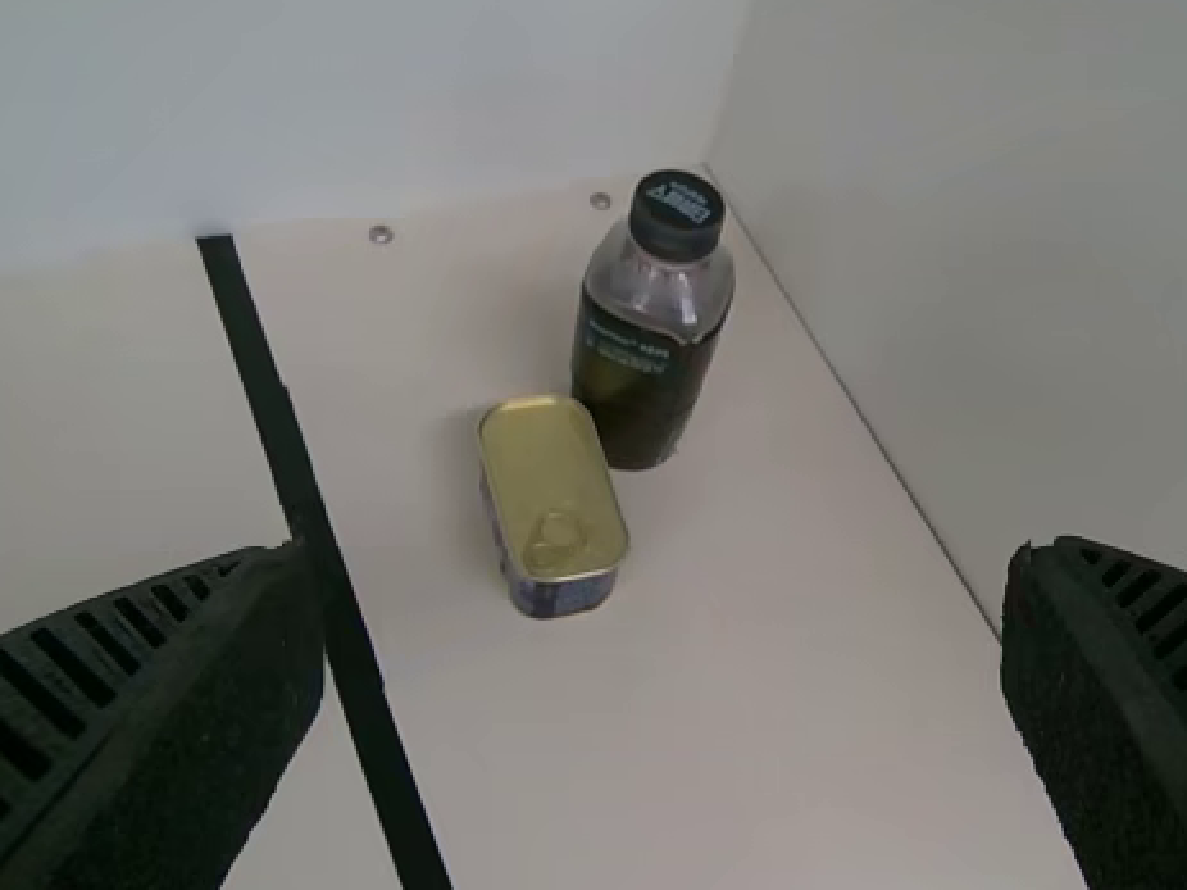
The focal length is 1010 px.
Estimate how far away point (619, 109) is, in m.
0.62
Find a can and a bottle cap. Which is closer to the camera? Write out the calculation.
Can: pixel (547, 491), depth ≈ 47.4 cm
Bottle cap: pixel (678, 211), depth ≈ 42.3 cm
Compare the depths: 42.3 < 47.4
Closer to the camera: bottle cap
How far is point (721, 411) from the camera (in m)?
0.58
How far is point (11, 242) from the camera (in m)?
0.52
